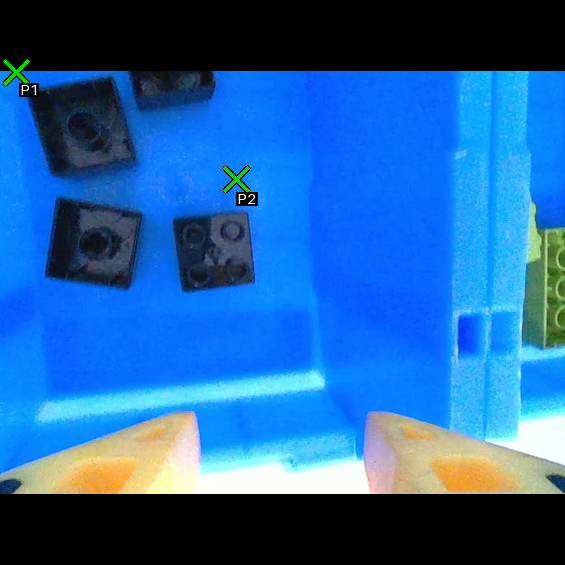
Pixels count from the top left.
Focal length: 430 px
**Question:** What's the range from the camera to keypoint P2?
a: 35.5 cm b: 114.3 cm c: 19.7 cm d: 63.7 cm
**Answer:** c

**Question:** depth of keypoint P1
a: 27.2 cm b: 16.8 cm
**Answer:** b

